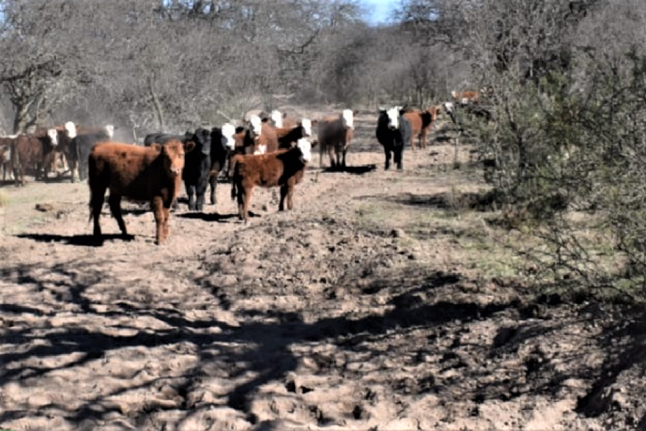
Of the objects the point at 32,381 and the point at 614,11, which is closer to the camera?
the point at 32,381

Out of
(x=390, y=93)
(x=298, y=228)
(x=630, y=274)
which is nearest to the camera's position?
(x=630, y=274)

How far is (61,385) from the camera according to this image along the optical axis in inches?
205

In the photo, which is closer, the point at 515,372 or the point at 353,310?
the point at 515,372

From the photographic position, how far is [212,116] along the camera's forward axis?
92.1 ft

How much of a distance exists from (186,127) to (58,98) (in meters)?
4.07

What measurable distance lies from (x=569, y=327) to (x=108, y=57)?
20655 millimetres

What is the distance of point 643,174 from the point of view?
208 inches

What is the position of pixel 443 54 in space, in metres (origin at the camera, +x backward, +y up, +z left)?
(-33.41, 6.61, -4.95)

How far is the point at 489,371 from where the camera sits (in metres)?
5.27

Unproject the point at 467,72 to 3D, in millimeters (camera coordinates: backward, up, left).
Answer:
(-23797, 4179, -4226)

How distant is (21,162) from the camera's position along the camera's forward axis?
61.4 ft

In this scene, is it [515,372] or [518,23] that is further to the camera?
[518,23]

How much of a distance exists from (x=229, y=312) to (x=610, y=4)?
1737 centimetres

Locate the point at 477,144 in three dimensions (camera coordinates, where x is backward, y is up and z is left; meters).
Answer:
(-11.89, 1.04, -2.26)

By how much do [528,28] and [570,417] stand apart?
11.2m

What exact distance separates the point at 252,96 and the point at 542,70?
1952 cm

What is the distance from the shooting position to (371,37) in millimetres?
46531

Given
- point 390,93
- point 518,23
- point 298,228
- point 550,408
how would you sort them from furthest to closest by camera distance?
point 390,93, point 518,23, point 298,228, point 550,408

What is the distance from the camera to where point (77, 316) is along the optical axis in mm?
6938

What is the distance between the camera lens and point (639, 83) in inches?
222

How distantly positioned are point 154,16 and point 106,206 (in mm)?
19164

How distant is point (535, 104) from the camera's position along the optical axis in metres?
9.03
